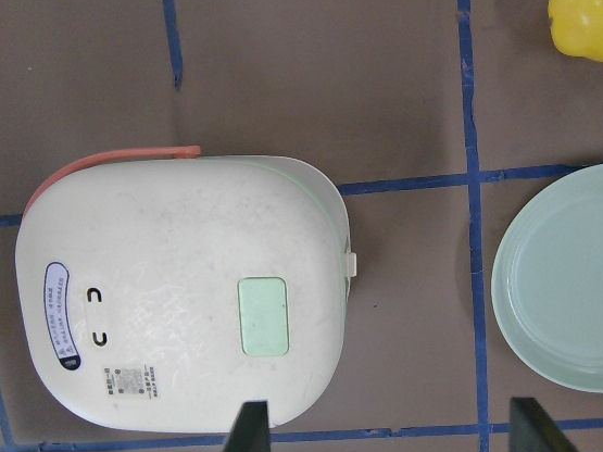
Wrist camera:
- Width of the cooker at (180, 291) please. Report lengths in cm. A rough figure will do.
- 19 cm
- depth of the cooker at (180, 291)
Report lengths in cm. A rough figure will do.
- 27 cm
